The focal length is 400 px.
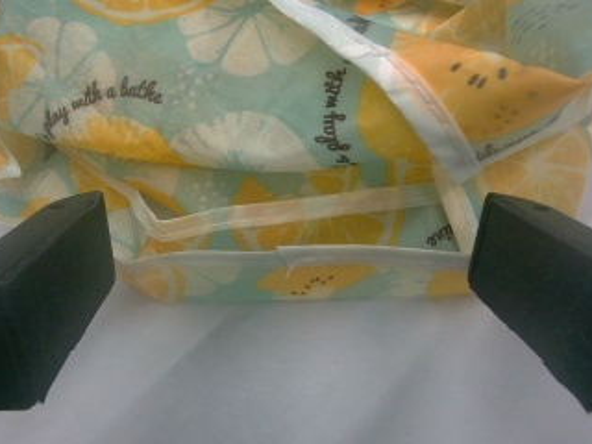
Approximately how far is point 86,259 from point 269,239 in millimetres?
60

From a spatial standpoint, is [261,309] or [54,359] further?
[261,309]

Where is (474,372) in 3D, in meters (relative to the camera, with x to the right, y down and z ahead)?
(0.051, 0.043, 0.119)

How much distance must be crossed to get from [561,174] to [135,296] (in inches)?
6.01

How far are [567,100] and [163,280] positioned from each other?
111mm

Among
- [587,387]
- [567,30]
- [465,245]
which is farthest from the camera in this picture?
[465,245]

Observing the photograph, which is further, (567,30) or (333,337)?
(333,337)

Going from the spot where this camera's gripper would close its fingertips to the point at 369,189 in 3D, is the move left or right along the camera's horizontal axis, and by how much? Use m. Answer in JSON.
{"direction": "right", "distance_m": 0.023}

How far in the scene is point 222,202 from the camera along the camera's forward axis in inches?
5.02

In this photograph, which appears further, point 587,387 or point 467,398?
point 467,398

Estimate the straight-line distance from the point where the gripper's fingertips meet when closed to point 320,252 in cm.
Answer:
1.5

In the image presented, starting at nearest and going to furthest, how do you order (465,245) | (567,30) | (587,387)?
(587,387)
(567,30)
(465,245)

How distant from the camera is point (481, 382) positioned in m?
0.118

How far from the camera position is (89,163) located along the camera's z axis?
139 millimetres

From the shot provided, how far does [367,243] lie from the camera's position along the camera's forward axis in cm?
13.4

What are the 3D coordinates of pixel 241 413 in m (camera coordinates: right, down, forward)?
(-0.016, 0.055, 0.113)

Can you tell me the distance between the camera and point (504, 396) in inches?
4.56

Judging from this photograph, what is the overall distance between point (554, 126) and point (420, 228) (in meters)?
0.049

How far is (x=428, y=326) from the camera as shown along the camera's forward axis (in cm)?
12.7

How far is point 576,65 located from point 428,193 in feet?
0.191

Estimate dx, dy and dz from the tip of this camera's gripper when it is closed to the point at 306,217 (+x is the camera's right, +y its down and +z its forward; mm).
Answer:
(2, -4, 19)

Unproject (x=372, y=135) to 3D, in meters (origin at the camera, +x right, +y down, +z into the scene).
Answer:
(0.018, -0.020, 0.097)

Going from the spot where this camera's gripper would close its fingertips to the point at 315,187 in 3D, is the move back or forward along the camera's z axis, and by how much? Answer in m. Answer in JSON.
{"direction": "forward", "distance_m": 0.020}

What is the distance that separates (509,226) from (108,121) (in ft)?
0.350

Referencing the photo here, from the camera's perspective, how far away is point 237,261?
0.123 meters

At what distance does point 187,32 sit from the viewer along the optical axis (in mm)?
113

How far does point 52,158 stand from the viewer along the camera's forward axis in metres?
0.157
